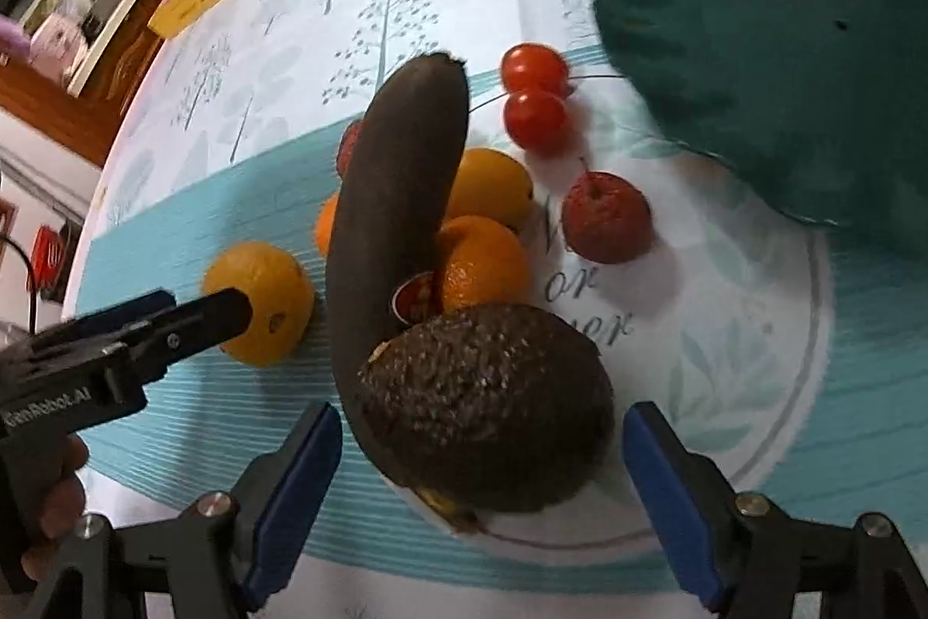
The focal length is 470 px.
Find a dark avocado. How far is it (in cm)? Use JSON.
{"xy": [490, 404], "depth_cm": 10.5}
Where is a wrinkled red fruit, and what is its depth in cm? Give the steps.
Position in the image: (606, 215)
Edge pixels: (607, 172), (607, 264)
Size in pixels = 264 - 172 = 92 px
Physical size ≈ 3.1 cm
Distance from the camera = focal length × physical size / size in pixels = 470 × 3.1 / 92 = 15.8 cm
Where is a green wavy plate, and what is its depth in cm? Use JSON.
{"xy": [813, 46], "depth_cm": 15.1}
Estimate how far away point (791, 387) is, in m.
0.128
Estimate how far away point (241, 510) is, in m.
0.069
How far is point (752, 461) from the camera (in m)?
0.126
